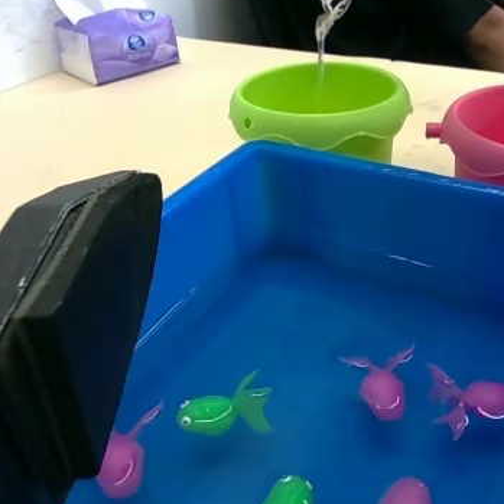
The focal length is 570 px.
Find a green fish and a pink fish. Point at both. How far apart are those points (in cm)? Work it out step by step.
Green fish: at (208, 415), depth ~ 23.0 cm
Pink fish: at (493, 400), depth ~ 23.6 cm
Gap in the image plane ~ 11.8 cm
Depth gap = 23.6 - 23.0 = 0.6 cm
Total distance = sqrt(gap in the image plane**2 + depth gap**2) = sqrt(11.8**2 + 0.6**2) = 11.8 cm
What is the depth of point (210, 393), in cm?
25.9
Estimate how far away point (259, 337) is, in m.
0.294
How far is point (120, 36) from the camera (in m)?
0.668
